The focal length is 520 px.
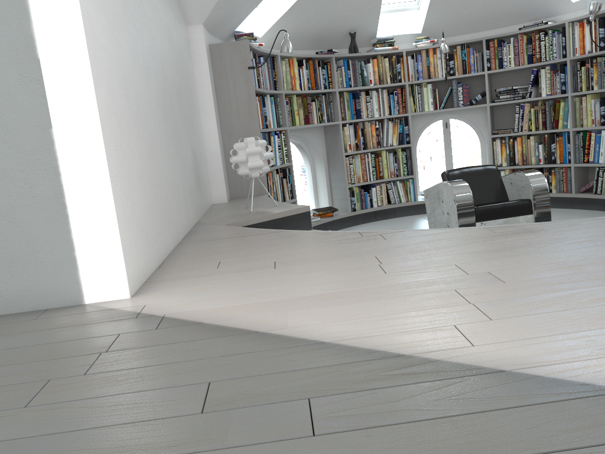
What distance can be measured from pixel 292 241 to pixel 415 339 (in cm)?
135

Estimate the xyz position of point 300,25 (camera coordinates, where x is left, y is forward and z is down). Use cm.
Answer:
(2, 581, -206)

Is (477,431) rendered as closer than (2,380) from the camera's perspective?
Yes

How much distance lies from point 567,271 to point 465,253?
40 cm

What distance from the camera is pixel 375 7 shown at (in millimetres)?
6053

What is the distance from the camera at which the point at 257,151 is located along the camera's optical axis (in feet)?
12.0

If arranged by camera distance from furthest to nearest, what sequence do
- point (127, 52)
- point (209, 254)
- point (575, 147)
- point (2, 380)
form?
point (575, 147) → point (209, 254) → point (127, 52) → point (2, 380)

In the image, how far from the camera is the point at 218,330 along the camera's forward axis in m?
1.47

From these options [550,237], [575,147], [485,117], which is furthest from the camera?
[485,117]

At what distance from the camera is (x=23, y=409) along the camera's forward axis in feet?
3.72

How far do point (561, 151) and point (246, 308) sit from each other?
5373 mm

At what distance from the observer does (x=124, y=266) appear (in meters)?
1.88

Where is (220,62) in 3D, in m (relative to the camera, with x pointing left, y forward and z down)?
(0.72, 4.58, -1.30)

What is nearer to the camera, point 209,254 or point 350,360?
point 350,360

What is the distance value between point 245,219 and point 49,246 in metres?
1.65

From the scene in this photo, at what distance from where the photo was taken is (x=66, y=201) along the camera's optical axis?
184 cm

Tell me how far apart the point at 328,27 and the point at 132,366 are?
5461mm

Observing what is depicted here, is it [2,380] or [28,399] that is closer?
[28,399]

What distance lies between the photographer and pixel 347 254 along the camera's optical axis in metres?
2.16

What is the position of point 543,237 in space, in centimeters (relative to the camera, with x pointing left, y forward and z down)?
(-95, 206, 10)

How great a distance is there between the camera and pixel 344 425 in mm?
930

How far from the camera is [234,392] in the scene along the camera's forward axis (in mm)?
1100

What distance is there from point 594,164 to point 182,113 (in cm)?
445
